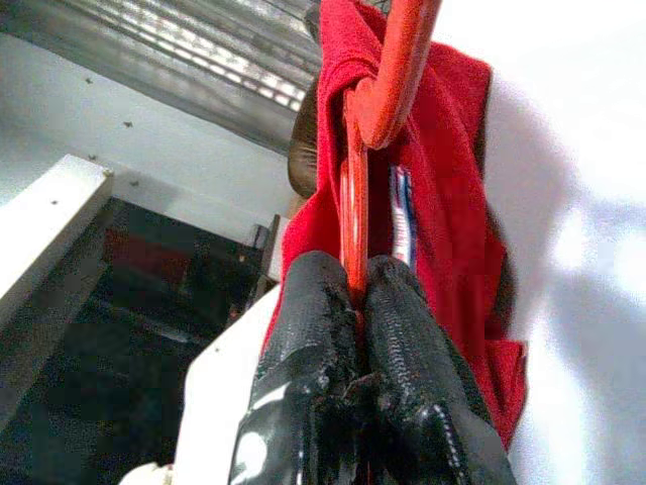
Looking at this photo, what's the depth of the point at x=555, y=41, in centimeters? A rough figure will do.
Around 26 centimeters.
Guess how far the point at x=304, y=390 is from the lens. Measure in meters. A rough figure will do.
Around 0.05 meters.
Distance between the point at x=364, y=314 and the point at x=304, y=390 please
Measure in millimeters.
Around 25 millimeters.
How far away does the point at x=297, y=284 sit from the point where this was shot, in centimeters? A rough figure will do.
Around 8 centimeters.
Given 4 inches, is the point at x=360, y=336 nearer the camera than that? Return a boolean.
True
